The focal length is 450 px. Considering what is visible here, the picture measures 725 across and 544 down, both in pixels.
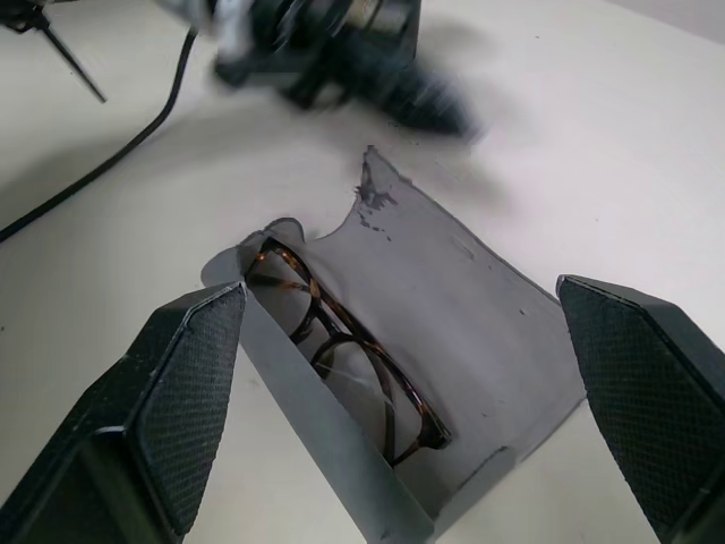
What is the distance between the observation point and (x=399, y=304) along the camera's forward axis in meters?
0.228

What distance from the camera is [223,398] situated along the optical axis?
0.085 m

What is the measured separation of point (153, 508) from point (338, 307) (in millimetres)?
166

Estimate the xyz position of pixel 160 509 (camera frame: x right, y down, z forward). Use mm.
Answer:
(-28, 34, 62)

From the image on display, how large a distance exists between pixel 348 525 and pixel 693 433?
0.123 m

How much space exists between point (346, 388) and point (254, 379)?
1.66 inches

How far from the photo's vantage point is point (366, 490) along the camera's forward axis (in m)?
0.144

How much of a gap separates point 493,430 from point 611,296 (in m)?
0.114

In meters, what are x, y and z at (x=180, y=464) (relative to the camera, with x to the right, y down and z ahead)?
(-0.026, 0.029, 0.067)

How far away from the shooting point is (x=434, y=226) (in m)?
0.260

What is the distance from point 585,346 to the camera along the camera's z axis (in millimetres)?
90

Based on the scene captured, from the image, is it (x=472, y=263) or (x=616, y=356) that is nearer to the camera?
(x=616, y=356)

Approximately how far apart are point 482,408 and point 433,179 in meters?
0.151

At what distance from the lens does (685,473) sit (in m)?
0.062

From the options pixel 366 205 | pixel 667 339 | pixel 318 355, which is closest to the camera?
pixel 667 339

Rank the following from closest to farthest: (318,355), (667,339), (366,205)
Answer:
(667,339)
(318,355)
(366,205)

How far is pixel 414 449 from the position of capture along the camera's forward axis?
6.98 inches

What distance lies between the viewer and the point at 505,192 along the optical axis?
276mm

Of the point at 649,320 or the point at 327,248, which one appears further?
the point at 327,248

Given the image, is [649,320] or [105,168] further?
[105,168]

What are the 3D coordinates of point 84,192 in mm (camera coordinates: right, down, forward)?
(-185, -53, 301)

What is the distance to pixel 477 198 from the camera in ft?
0.895

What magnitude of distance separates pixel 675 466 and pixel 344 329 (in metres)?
0.162
